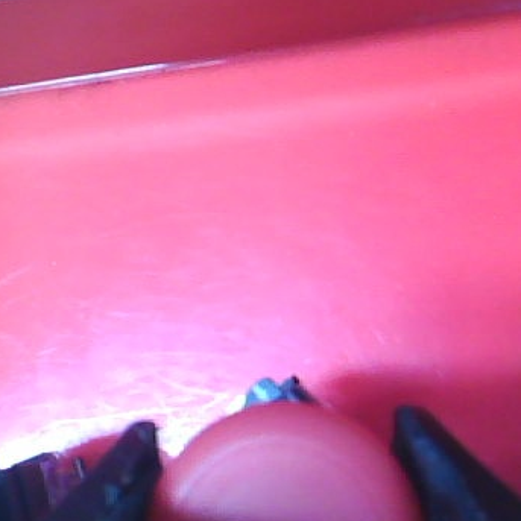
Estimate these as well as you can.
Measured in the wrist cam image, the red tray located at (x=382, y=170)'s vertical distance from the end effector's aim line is 2.5 centimeters up.
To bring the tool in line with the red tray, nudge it right.
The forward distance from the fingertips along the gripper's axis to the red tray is 9.7 centimeters.
